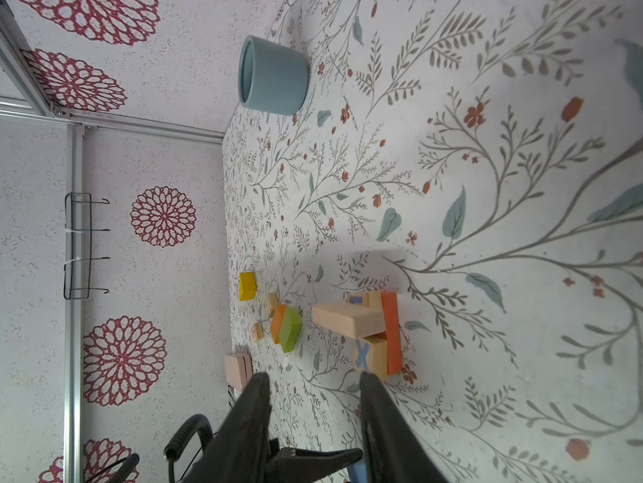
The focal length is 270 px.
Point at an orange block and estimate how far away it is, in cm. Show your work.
Location: (281, 307)
Endpoints: (273, 339), (281, 304)
Size in the image = sqrt((281 - 273)^2 + (339 - 304)^2) = 36 px
True size: about 5.7 cm
Depth = focal length * true size / size in the image = 270 * 5.7 / 36 = 42.8 cm
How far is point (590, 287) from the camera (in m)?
0.124
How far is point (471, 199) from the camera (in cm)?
17.1
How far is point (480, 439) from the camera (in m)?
0.169
